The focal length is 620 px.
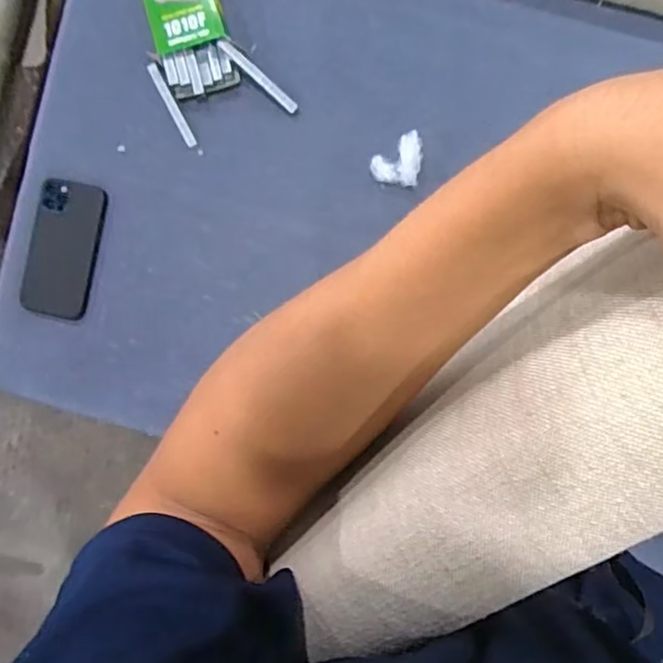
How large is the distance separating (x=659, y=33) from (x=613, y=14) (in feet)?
0.172

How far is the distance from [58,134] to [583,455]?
717 mm

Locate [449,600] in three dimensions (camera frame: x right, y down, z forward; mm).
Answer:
(47, 107, 232)

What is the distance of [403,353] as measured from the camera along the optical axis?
236 millimetres

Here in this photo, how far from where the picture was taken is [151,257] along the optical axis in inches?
28.30

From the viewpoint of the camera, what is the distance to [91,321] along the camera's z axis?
0.726 m

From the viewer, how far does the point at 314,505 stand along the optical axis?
11.39 inches

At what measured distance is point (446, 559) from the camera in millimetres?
227

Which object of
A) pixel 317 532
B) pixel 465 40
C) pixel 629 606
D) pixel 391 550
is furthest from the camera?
pixel 465 40

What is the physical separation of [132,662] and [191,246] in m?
0.546

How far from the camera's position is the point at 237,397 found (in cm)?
25.7

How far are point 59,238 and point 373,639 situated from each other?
2.006ft

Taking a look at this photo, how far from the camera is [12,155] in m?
0.855

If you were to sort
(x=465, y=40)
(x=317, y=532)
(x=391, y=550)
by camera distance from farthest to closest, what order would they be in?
(x=465, y=40)
(x=317, y=532)
(x=391, y=550)

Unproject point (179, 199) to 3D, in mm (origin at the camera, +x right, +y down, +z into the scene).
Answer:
(-161, -140, 715)

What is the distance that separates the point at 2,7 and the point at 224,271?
0.426 metres

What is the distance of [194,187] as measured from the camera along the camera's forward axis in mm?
712

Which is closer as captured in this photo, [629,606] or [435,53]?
[629,606]

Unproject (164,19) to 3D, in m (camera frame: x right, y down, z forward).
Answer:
(-0.166, -0.315, 0.689)

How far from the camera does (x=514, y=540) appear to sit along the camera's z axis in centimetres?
21.1

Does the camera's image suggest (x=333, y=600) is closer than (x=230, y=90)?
Yes

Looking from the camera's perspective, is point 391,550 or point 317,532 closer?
point 391,550

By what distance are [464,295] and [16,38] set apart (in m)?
0.821
